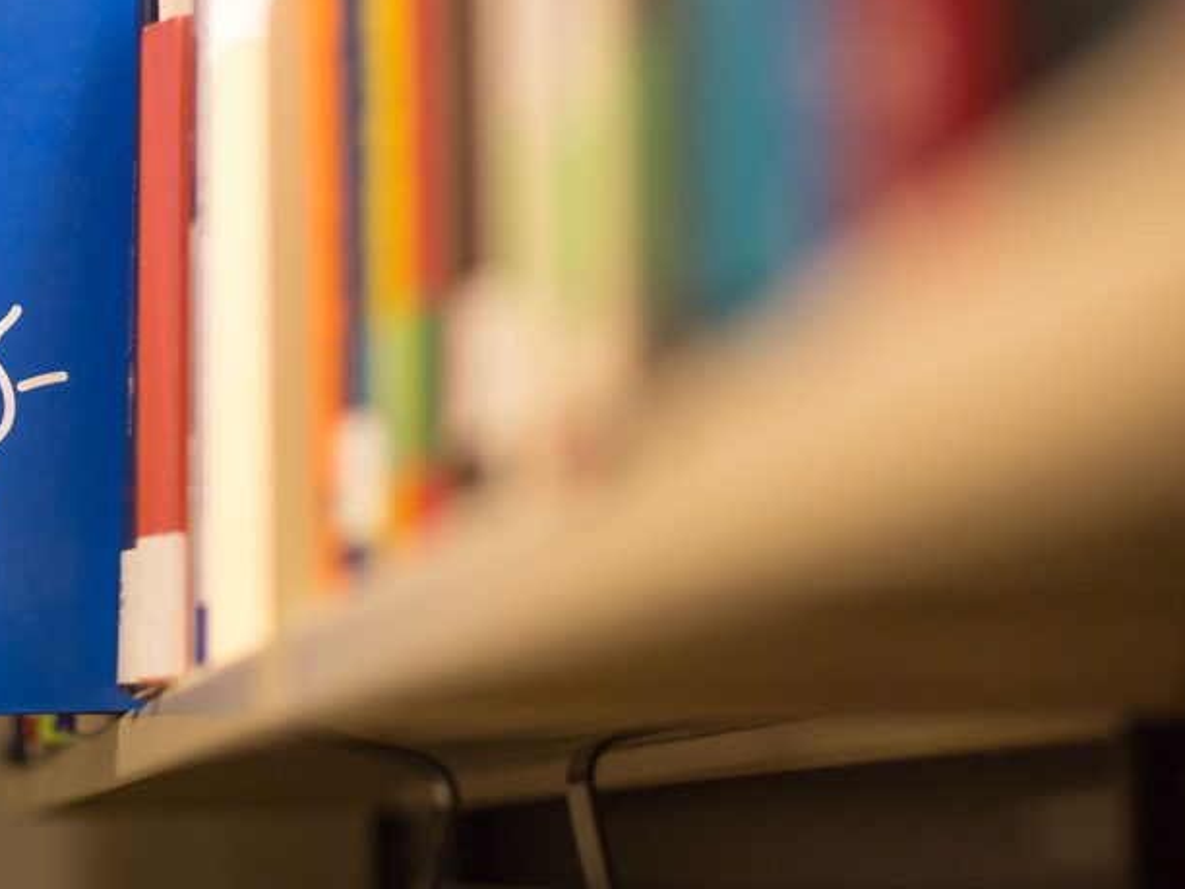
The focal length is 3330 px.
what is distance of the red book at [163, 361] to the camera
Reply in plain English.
Depth: 983 mm.
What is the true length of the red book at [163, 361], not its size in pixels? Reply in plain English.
It measures roughly 193 mm.
